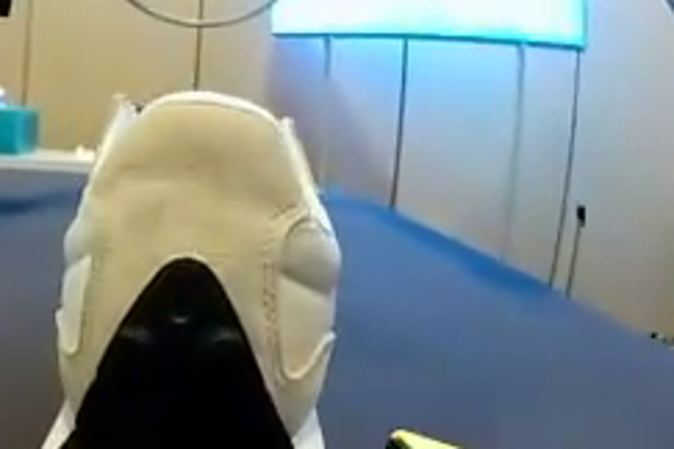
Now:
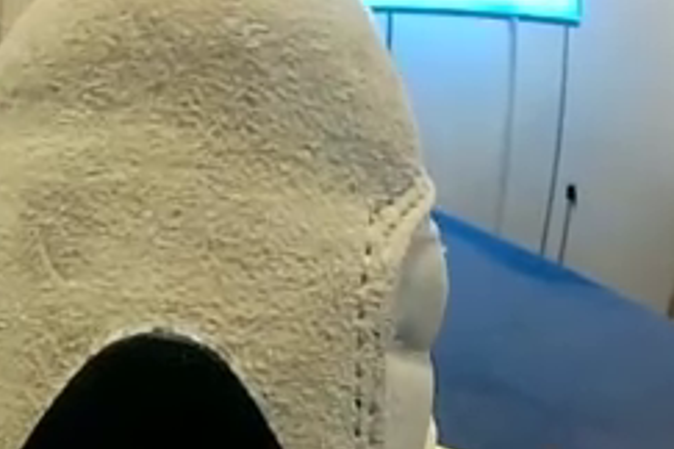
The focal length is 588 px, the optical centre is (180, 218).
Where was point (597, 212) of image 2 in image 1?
[607, 232]
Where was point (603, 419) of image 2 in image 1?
[523, 393]
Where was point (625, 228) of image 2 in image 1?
[634, 248]
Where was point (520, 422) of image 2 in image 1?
[451, 390]
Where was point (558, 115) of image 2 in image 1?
[569, 137]
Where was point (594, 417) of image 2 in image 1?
[517, 390]
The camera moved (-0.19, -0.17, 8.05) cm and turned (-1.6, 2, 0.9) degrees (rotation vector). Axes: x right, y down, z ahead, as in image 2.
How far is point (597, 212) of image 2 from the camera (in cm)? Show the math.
Match in image 1: (607, 232)
Lens distortion: too large to triangulate
Depth by eye ~ 205.0 cm
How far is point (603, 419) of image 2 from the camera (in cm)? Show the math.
Match in image 1: (523, 393)
Lens distortion: too large to triangulate
Depth by eye ~ 17.7 cm
